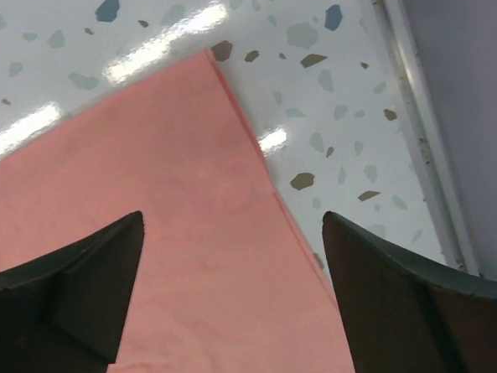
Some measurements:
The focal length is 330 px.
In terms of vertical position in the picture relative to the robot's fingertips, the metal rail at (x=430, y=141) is further up.
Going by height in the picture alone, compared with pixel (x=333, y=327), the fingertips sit higher.
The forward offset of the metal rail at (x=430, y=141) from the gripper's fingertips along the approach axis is 12.3 cm.
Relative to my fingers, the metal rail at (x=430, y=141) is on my right.
